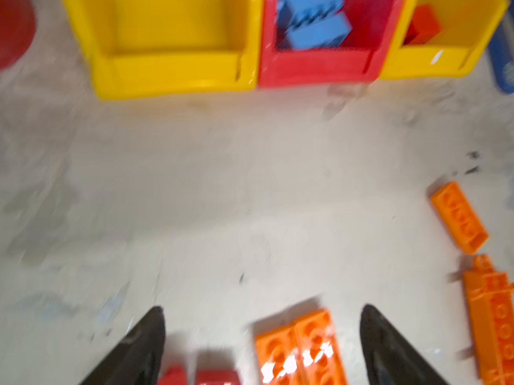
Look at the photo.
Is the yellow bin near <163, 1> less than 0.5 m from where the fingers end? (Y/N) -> Y.
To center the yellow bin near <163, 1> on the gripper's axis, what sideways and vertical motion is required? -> Left 0.088 m; up 0.106 m.
